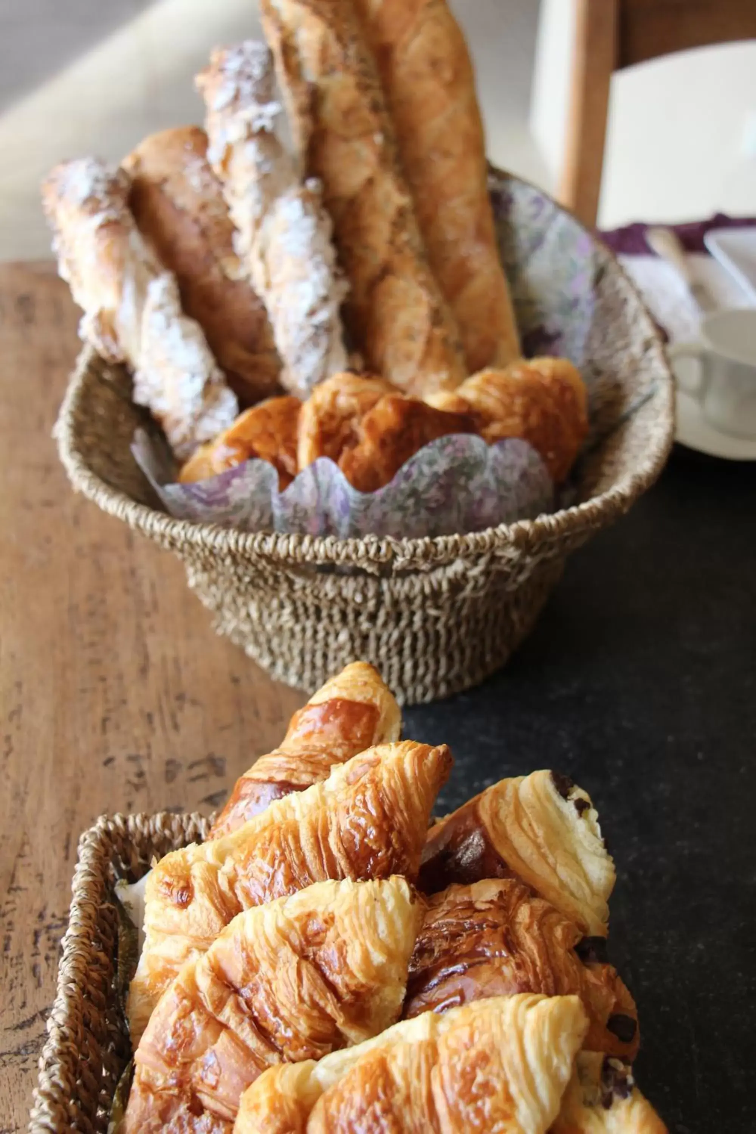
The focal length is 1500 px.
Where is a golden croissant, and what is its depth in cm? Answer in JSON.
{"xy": [288, 856], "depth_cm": 51.6}
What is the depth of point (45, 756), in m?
0.731
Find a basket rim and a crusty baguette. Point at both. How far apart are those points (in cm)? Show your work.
Basket rim: at (380, 547), depth ≈ 66.7 cm
Crusty baguette: at (276, 217), depth ≈ 80.7 cm
Gap across the image ≈ 18.8 cm
Depth gap = 80.7 - 66.7 = 14.0 cm
Total distance = sqrt(gap across the image^2 + depth gap^2) = sqrt(18.8^2 + 14.0^2) = 23.4 cm
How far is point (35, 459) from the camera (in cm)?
92.5
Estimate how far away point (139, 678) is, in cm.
78.1
